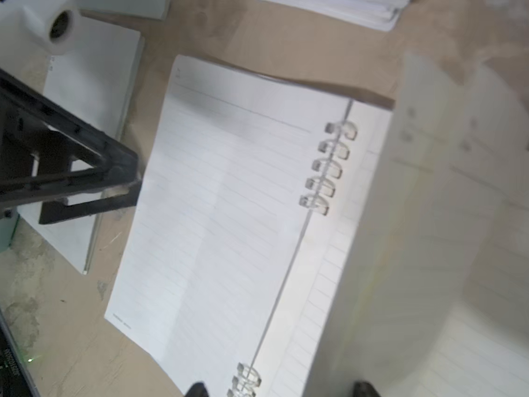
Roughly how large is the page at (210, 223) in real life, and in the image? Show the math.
True size: about 21.3 cm
Opposite edges: (159, 364), (263, 78)
Size in the image = sqrt((263 - 159)^2 + (364 - 78)^2) = 304 px
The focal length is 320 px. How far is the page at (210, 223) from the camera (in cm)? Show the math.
Distance = focal length * true size / size in the image = 320 * 21.3 / 304 = 22.4 cm
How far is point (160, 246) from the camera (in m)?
0.252
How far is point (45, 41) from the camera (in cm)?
19.8
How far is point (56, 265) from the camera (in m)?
0.350
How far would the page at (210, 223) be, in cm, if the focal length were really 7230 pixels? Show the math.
Distance = focal length * true size / size in the image = 7230 * 21.3 / 304 = 506.6 cm
